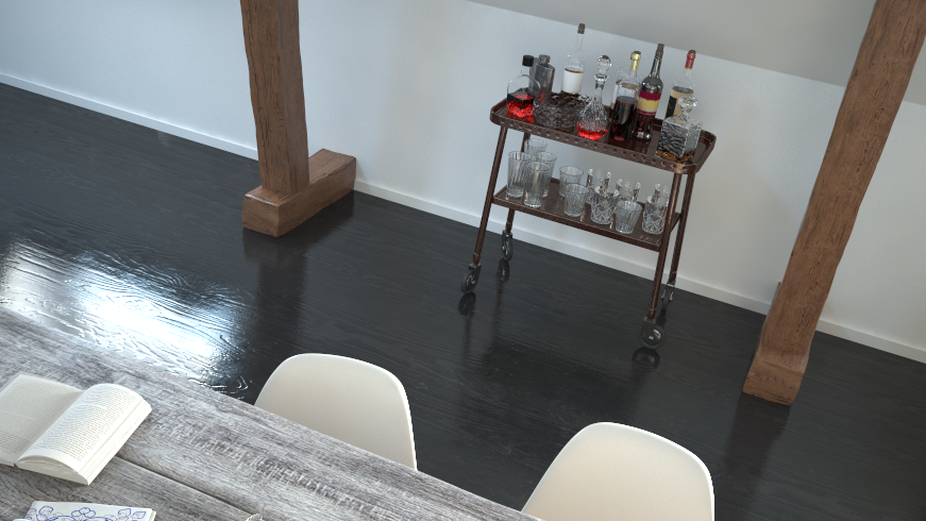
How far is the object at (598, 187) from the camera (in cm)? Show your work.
Endpoints: (591, 168), (591, 204)
Real size ≈ 13.6 cm
Size in pixels = 204 − 168 = 36 px
Focal length ≈ 940 px
Distance = focal length × real size / size in pixels = 940 × 13.6 / 36 = 355.1 cm
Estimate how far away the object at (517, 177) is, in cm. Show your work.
Endpoints: (520, 151), (517, 198)
Real size ≈ 17.5 cm
Size in pixels = √((520 − 517)² + (198 − 151)²) = 47 px
Distance = focal length × real size / size in pixels = 940 × 17.5 / 47 = 350.0 cm
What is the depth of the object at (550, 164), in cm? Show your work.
Endpoints: (536, 152), (546, 197)
Real size ≈ 17.1 cm
Size in pixels = √((546 − 536)² + (197 − 152)²) = 46 px
Distance = focal length × real size / size in pixels = 940 × 17.1 / 46 = 349.4 cm
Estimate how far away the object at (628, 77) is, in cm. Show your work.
Endpoints: (637, 50), (612, 107)
Real size ≈ 22.3 cm
Size in pixels = √((637 − 612)² + (107 − 50)²) = 62 px
Distance = focal length × real size / size in pixels = 940 × 22.3 / 62 = 338.1 cm
